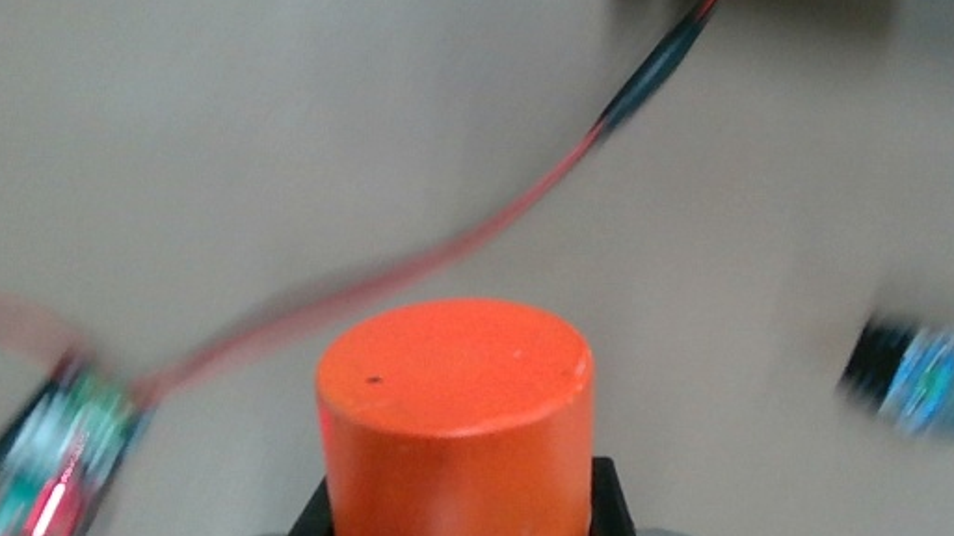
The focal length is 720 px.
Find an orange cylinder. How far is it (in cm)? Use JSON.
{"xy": [452, 401], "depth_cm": 10.7}
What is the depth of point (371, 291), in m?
0.261
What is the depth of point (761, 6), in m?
0.275
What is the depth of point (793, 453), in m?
0.299
